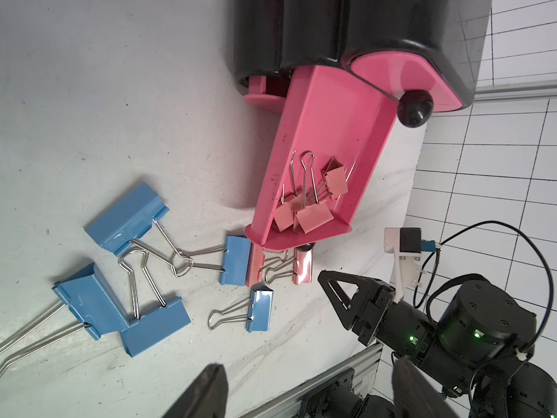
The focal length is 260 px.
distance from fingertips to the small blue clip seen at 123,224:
17.3 centimetres
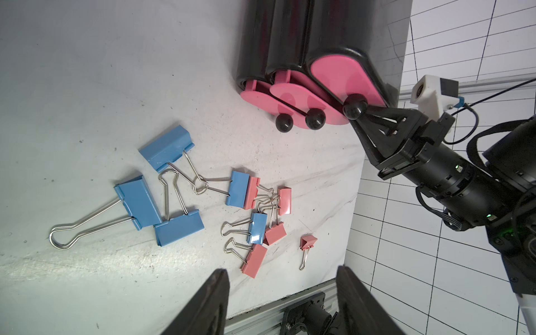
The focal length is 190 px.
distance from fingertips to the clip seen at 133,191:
17.8 centimetres
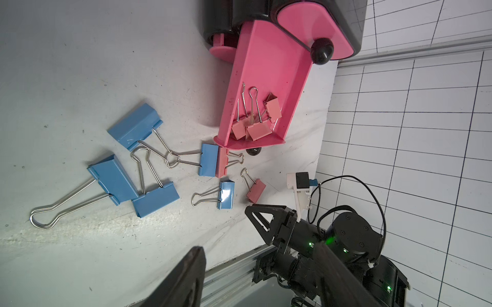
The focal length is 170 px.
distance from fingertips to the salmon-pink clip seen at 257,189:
33.0 centimetres
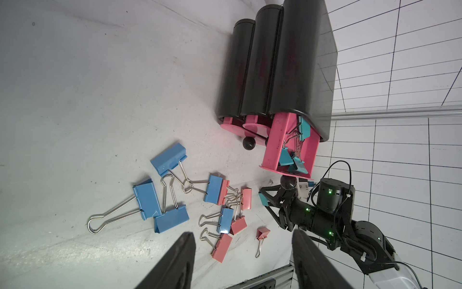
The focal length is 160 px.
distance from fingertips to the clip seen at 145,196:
19.3 centimetres
